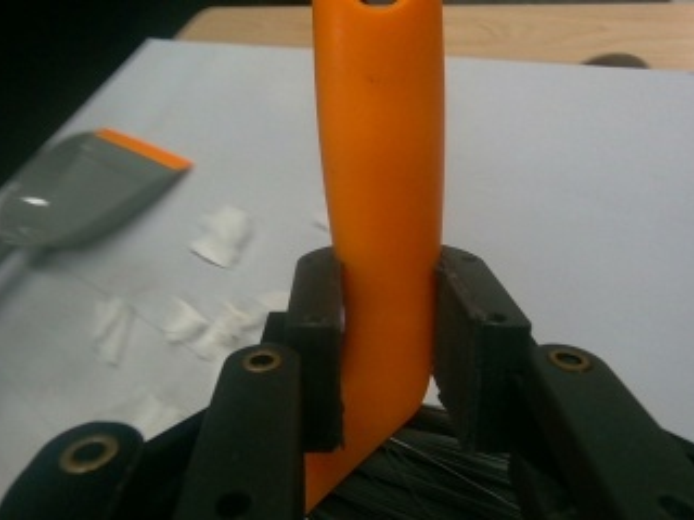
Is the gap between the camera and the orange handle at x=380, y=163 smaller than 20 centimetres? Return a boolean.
True

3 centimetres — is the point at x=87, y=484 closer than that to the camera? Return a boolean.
False

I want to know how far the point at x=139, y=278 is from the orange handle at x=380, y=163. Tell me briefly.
It's about 33.8 centimetres.

